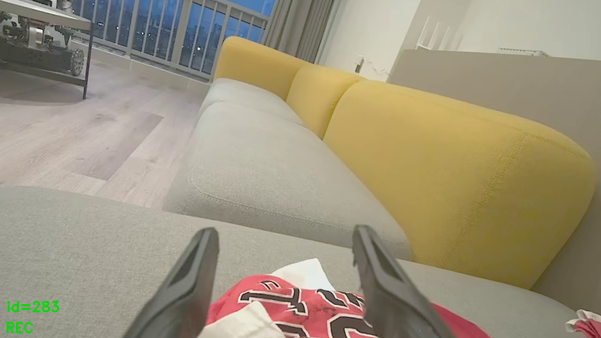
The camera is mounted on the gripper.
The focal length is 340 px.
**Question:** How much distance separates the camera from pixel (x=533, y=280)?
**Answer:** 0.83 m.

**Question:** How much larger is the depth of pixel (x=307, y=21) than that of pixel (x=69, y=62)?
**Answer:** 1.19 m.

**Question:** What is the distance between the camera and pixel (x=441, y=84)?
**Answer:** 1.55 m.

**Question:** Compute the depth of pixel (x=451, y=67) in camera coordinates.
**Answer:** 1.52 m.

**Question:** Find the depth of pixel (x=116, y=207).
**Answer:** 0.44 m.

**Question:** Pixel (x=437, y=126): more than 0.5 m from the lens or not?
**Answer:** Yes.

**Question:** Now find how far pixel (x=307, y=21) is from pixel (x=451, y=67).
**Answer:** 2.48 m.

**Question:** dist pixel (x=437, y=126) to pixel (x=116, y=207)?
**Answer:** 0.81 m.

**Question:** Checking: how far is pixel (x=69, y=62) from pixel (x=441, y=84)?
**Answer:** 2.53 m.

